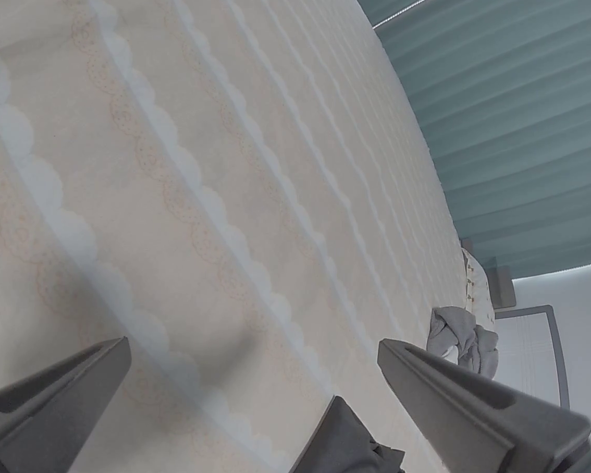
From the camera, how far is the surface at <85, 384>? 5.7 centimeters
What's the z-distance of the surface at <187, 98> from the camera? 15.5 centimeters
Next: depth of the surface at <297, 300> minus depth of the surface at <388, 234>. -19.2 centimeters
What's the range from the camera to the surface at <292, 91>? 26.1 centimeters
